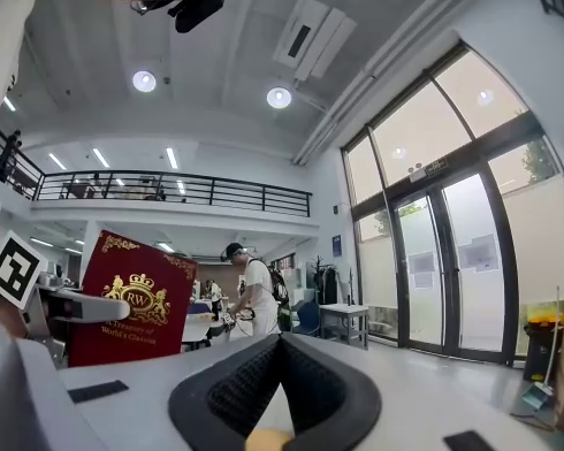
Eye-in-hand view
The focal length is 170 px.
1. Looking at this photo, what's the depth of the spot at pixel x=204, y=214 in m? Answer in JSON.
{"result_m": 3.51}
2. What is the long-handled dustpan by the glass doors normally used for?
It is used for collecting dirt and debris swept up from the floor.
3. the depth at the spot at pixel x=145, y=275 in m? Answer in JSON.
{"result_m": 0.21}
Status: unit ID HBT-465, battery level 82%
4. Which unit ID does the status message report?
HBT-465
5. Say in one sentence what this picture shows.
A gripper's camera view of a large workspace with a red and gold book, a person in a dark cap, and tall glass doors.
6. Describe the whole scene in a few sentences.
A gripper's wide-angle camera looks out over a bright, high-ceilinged indoor space with a railed upper level. A dark red book with gold decoration stands on the left, and a person in a white shirt and dark cap is further back. Tall glass doors with dark frames are on the right.
